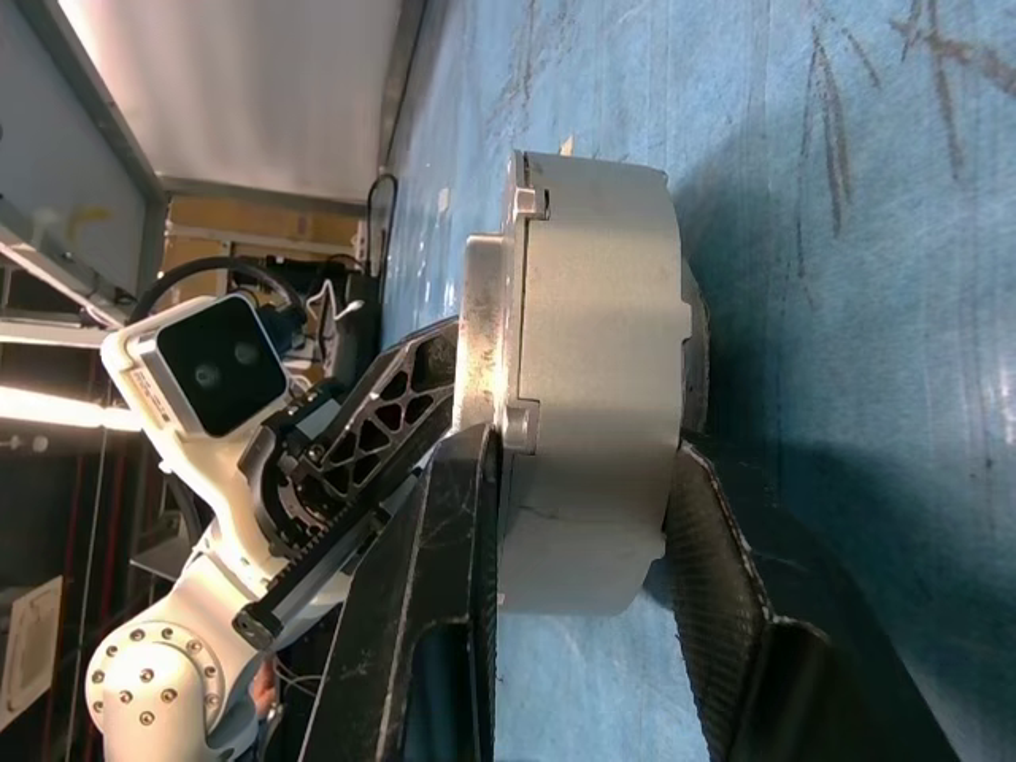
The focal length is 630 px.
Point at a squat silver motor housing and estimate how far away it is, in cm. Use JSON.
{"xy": [577, 318], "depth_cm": 8.9}
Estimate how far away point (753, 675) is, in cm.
6.2
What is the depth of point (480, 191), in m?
0.349
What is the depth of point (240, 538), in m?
0.202
